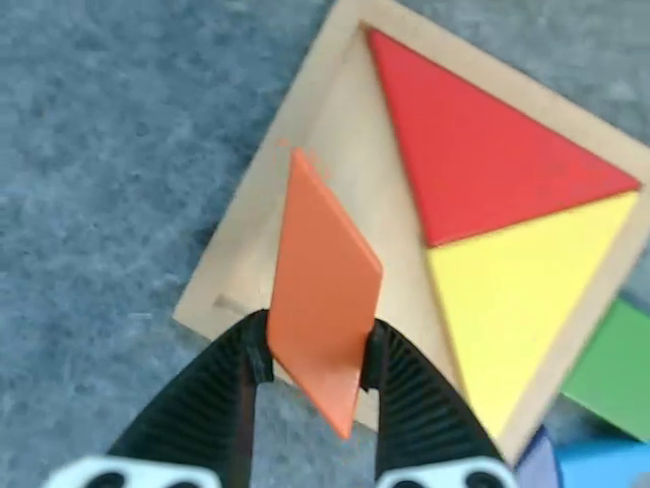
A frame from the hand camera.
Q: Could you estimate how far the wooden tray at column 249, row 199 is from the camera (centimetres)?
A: 15.0 centimetres
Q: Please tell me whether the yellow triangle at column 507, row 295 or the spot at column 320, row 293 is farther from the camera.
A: The yellow triangle at column 507, row 295
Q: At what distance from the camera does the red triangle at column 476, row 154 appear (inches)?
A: 5.6 inches
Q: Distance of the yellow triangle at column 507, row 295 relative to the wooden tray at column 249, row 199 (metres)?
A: 0.089 metres
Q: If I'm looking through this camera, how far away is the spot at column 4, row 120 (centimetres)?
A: 15.3 centimetres
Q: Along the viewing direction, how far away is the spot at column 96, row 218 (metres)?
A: 0.155 metres
